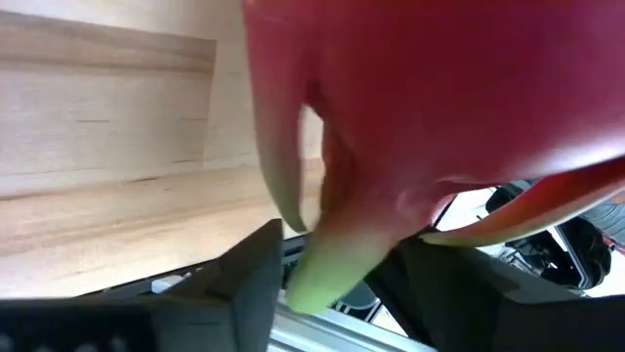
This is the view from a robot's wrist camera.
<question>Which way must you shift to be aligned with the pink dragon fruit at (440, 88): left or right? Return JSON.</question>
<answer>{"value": "right"}</answer>
